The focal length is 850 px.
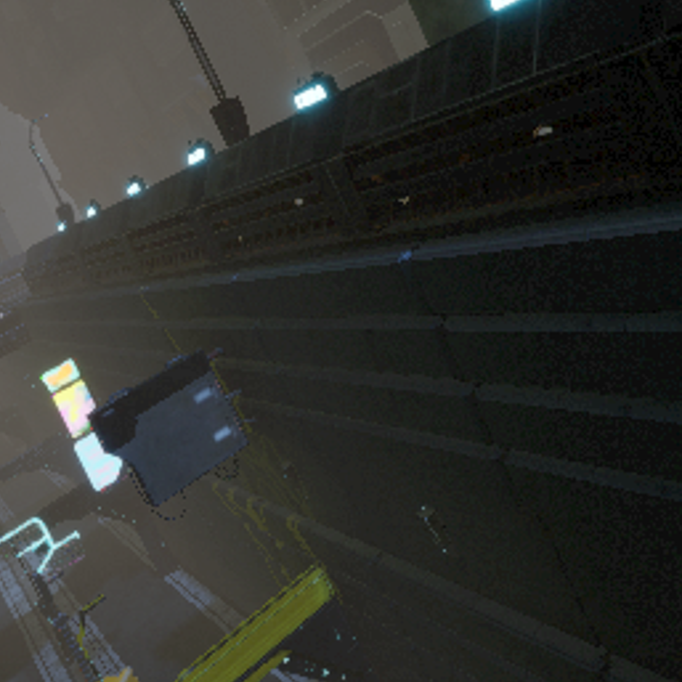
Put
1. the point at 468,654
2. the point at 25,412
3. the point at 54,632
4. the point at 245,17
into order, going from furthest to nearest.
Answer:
the point at 25,412
the point at 245,17
the point at 54,632
the point at 468,654

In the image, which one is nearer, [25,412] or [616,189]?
[616,189]

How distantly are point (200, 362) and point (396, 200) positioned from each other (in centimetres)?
795

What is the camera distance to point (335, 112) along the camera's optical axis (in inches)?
479

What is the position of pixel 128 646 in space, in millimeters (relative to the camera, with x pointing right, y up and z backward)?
(-7220, -10178, -33404)

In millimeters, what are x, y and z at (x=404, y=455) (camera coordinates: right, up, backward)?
(1008, -1600, -13377)

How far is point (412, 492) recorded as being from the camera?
14431 millimetres

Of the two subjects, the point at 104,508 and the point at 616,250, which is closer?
the point at 616,250

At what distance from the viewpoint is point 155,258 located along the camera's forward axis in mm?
21467

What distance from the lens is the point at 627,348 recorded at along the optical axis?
7917mm

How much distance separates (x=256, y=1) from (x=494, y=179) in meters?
40.5

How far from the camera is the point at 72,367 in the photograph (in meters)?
32.7

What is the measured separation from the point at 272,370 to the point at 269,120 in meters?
32.7

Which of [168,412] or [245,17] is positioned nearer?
[168,412]

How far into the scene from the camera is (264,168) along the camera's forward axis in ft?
46.0

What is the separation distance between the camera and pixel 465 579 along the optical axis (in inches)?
570

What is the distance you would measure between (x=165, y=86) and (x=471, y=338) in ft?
156

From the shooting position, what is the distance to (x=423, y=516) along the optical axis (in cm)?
1408

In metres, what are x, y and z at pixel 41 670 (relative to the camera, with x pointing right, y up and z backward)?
(-10.67, -11.40, -35.19)

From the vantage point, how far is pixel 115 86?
6124 centimetres

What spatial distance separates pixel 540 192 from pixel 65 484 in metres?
53.4

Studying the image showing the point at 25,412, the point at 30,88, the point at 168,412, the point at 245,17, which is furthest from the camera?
the point at 30,88

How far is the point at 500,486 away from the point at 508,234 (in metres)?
3.94
